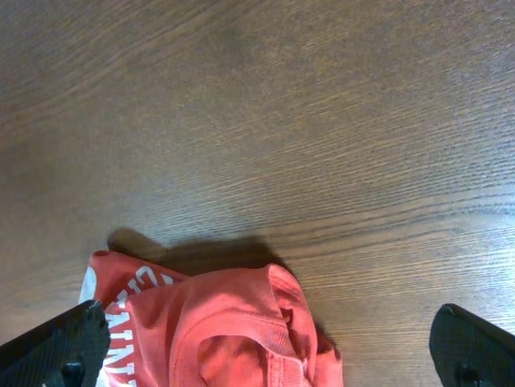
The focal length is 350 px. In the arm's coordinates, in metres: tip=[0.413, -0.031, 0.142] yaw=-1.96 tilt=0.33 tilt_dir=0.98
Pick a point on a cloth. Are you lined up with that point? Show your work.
Cloth: pixel (214, 328)
Going straight down, the gripper lands at: (345, 168)
Error right in the picture ≈ -0.075 m
Error up in the picture ≈ -0.111 m
Picture right, in the arm's axes = (cos(yaw), sin(yaw)) = (cos(-1.96), sin(-1.96)) = (-0.379, -0.925)
Picture up, in the arm's axes = (-sin(yaw), cos(yaw)) = (0.925, -0.379)
Move = error right · picture right + error up · picture up = -0.075 · (-0.379, -0.925) + (-0.111) · (0.925, -0.379) = (-0.074, 0.111) m
New position = tip + move = (0.413, -0.031) + (-0.074, 0.111) = (0.339, 0.080) m
Length of the move = √((-0.074)² + 0.111²) = 0.133 m
Lined up (within 0.02 m)? 0.133 ≥ 0.02, so no
